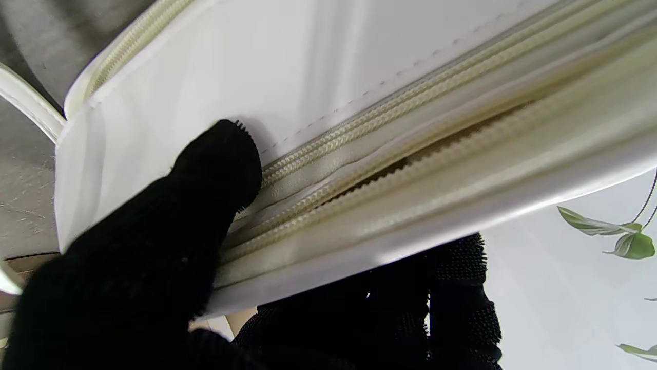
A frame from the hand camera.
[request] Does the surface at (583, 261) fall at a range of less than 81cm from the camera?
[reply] Yep.
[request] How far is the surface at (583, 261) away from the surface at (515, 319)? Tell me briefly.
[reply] 12.8cm or so.
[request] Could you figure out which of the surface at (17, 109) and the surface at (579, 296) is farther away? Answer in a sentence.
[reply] The surface at (579, 296) lies farther out.
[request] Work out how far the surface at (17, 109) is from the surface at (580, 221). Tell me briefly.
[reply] 58.5cm or so.
